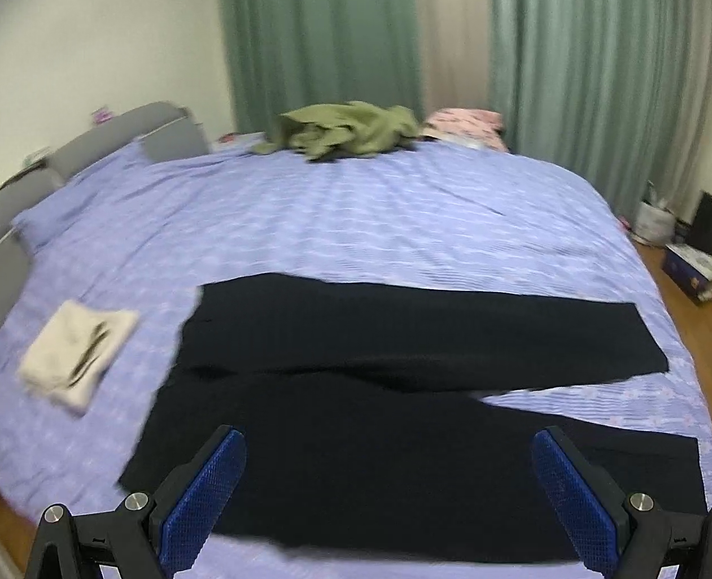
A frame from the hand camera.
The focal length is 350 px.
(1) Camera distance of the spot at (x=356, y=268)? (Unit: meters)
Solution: Depth: 0.686m.
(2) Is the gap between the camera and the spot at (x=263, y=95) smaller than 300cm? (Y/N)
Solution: Y
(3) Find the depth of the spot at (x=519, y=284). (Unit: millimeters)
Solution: Its depth is about 631mm.
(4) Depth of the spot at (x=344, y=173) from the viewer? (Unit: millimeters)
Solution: About 1122mm from the camera.
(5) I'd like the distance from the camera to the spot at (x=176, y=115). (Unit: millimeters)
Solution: Around 1603mm.
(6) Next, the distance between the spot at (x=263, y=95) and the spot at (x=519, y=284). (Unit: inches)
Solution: Close to 89.1in.
